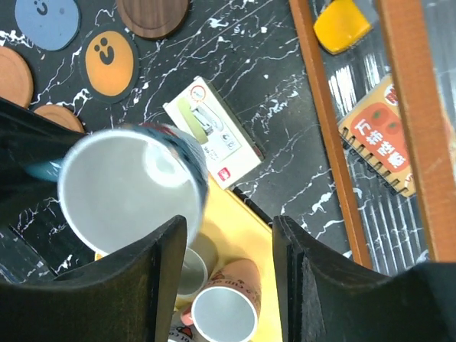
### Left or right: which way does the orange-brown cup at column 223, row 313 travel to reach the small notebook at column 371, row 129 in this shot?
right

### Does forward motion of 7 cm put the gripper's fingertips on the near side of the point level with the small notebook at column 371, row 129?
yes

### Down or up in the picture: which way must the small notebook at column 371, row 129 go to end up at the orange-brown cup at column 223, row 313?
down

